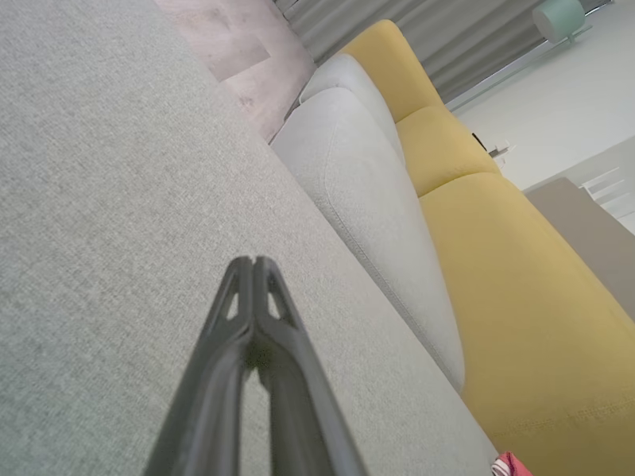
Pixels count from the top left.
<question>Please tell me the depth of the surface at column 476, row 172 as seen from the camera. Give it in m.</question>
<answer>1.695 meters.</answer>
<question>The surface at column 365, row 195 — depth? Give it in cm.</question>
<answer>74.4 centimeters.</answer>
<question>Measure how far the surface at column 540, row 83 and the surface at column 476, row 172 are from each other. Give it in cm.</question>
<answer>146.1 centimeters.</answer>
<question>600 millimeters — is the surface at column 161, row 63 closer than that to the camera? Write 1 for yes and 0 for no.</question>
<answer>1</answer>
